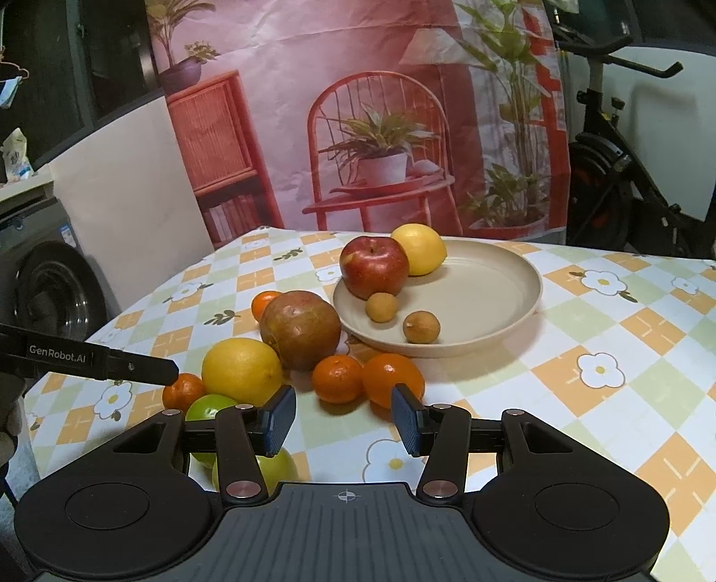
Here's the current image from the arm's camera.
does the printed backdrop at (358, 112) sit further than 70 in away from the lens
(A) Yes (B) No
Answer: B
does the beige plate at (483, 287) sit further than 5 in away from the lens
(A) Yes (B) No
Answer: A
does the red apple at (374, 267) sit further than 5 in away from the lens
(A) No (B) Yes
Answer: B
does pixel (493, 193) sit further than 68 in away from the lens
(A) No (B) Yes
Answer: A
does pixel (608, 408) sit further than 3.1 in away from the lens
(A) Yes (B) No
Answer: A
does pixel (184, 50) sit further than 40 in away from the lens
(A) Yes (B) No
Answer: B
